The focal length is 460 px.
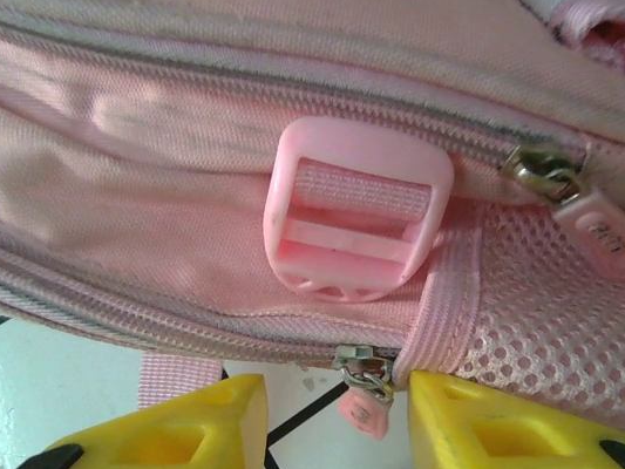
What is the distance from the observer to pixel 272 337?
9.1 centimetres

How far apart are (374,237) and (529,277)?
0.102 feet

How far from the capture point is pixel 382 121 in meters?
0.082

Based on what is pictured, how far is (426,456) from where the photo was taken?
0.255ft

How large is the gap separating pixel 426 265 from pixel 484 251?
0.012 m

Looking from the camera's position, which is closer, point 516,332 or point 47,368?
point 516,332

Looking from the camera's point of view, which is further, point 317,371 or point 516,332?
point 317,371

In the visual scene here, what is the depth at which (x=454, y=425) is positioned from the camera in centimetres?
6.7

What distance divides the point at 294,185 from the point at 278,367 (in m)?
0.111

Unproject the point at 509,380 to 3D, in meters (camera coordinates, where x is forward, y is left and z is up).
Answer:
(0.077, -0.033, -0.025)

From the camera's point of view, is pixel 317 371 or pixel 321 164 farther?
pixel 317 371

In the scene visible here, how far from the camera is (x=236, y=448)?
0.228ft

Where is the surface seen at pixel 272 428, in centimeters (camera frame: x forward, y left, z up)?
(16.4, 1.4, -6.8)

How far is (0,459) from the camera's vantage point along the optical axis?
16.6cm

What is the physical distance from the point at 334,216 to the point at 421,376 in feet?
0.110

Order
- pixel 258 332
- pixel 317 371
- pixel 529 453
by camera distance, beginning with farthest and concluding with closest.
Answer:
pixel 317 371 > pixel 258 332 > pixel 529 453

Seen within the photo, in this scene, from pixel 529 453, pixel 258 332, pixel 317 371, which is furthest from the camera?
pixel 317 371

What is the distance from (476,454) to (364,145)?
5.0 cm

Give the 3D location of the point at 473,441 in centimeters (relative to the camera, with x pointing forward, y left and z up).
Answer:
(6.4, -2.2, -2.9)

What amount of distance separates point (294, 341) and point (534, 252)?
0.050 m

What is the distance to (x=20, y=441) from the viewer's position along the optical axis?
168mm

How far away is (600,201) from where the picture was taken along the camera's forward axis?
0.265 ft

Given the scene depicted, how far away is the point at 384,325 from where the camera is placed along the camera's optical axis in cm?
8.9
